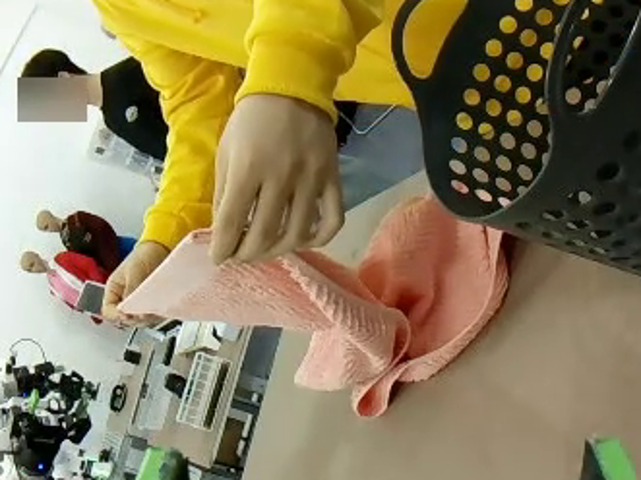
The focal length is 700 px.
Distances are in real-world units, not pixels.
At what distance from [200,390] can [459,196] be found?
5.892ft

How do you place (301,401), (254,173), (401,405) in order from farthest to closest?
1. (301,401)
2. (401,405)
3. (254,173)

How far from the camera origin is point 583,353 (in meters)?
0.572

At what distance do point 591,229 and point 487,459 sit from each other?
1.020 feet

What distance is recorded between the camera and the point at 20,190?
13.331 ft

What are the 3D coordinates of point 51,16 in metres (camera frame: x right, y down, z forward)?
(-1.788, -1.488, 4.271)

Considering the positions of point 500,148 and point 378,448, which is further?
point 378,448

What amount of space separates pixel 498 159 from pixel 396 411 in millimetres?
402

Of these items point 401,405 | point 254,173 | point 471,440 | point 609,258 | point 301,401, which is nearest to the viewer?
point 609,258

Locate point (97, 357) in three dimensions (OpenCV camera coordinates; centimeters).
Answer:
(-136.6, 70.3, 410.7)

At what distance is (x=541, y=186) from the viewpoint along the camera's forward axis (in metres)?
0.379

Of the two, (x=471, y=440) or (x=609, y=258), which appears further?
(x=471, y=440)

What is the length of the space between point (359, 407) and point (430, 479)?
18.6 centimetres

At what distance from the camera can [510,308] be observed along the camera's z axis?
2.290 ft

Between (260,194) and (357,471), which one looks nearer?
(260,194)

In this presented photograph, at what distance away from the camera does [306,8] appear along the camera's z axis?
52.0 centimetres

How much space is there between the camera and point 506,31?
523 millimetres

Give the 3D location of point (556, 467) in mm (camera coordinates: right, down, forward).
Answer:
(198, 191, 546)

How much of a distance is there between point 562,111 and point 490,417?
1.282 feet

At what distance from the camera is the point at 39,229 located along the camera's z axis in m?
4.078

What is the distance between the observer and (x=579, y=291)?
60.8 centimetres

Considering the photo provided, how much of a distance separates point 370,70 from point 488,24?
35.5 centimetres

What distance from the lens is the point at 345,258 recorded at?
116.4cm
